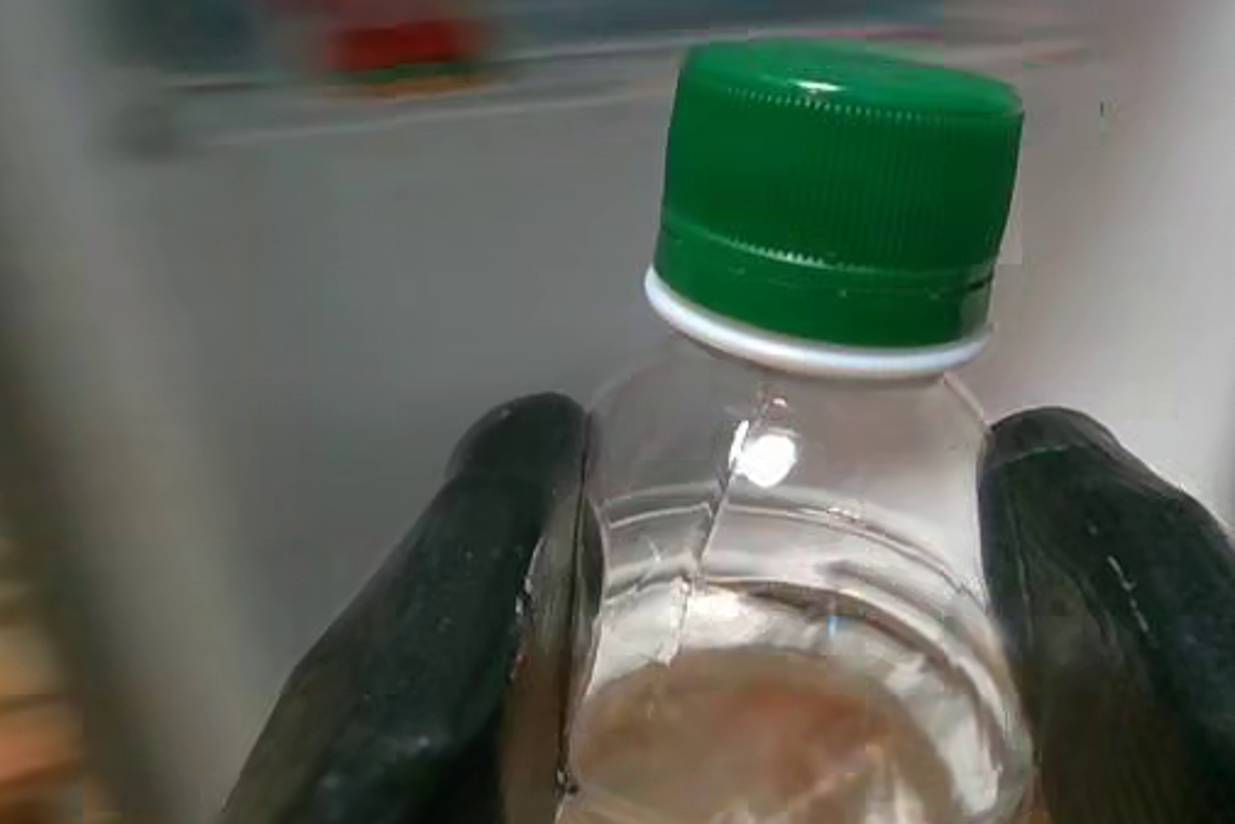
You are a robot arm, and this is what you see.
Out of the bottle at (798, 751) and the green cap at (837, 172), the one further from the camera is the bottle.
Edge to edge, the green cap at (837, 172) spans 3 cm.
